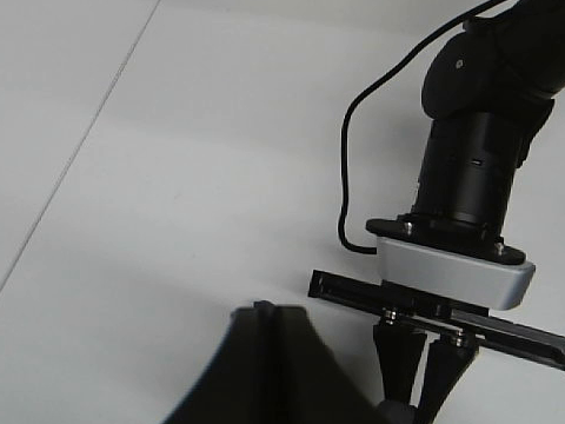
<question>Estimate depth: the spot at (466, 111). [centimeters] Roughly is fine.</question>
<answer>35 cm</answer>
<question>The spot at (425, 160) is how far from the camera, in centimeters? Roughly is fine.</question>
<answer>37 cm</answer>
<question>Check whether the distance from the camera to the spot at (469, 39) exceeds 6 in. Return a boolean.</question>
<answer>true</answer>
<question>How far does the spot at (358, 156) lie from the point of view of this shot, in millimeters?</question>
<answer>545 mm</answer>
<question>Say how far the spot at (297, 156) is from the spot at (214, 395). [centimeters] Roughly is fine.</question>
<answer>48 cm</answer>
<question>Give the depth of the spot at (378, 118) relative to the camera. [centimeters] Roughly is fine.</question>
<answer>56 cm</answer>
